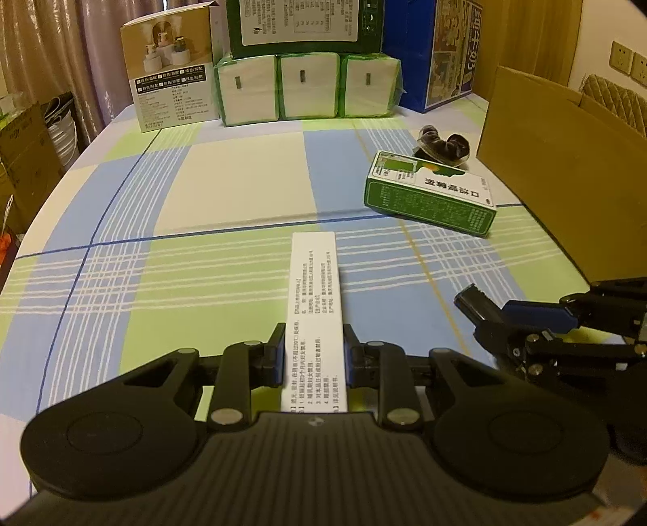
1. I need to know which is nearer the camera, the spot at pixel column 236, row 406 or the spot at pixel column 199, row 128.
the spot at pixel column 236, row 406
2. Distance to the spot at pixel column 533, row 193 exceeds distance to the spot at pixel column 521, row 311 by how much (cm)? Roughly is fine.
~9 centimeters
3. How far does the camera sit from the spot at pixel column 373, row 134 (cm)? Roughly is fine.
~37 centimeters
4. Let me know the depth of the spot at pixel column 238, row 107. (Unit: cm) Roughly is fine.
~37 centimeters
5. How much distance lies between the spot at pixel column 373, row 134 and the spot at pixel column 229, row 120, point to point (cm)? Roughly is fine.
~20 centimeters
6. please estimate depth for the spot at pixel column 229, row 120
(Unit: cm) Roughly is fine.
~38 centimeters
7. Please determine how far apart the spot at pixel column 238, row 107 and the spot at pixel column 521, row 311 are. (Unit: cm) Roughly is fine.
~39 centimeters
